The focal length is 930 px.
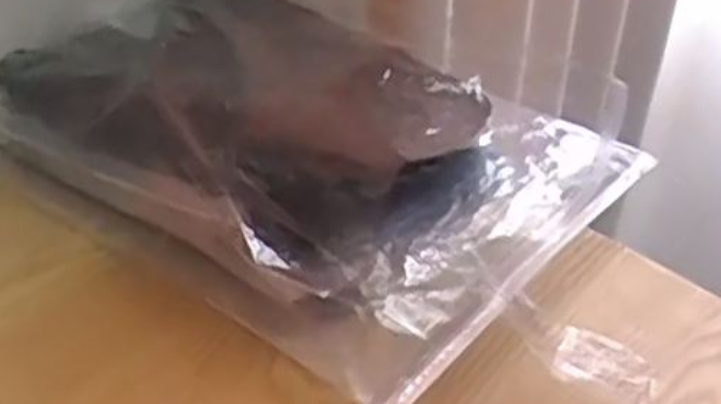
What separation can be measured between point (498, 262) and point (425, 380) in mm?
93

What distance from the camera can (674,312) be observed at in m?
0.573

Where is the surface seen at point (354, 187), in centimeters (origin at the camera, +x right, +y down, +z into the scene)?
(-0.3, -0.8, 50.5)

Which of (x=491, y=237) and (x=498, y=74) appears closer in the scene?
(x=491, y=237)

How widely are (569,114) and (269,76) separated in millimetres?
531

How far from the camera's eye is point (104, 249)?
55.0 cm

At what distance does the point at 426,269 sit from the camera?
503 mm

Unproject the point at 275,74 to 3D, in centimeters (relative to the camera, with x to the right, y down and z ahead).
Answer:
(-5.2, -7.9, 57.6)

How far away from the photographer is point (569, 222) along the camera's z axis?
0.551 metres

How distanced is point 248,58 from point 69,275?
172mm

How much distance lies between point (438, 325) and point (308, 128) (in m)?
0.131

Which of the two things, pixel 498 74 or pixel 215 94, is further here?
pixel 498 74

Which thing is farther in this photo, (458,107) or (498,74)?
(498,74)

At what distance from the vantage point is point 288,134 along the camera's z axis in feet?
1.712

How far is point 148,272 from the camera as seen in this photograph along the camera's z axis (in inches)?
21.41

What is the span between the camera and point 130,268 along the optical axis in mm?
546

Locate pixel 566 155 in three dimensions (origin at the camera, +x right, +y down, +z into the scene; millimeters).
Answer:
(138, -31, 614)

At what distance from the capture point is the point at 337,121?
527 mm

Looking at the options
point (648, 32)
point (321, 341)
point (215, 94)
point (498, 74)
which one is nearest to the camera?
point (321, 341)

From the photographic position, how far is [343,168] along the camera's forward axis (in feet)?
1.644

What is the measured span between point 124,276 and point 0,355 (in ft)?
0.256

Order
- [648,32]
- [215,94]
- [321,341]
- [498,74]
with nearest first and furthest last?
1. [321,341]
2. [215,94]
3. [498,74]
4. [648,32]

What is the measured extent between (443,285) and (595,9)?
522 mm
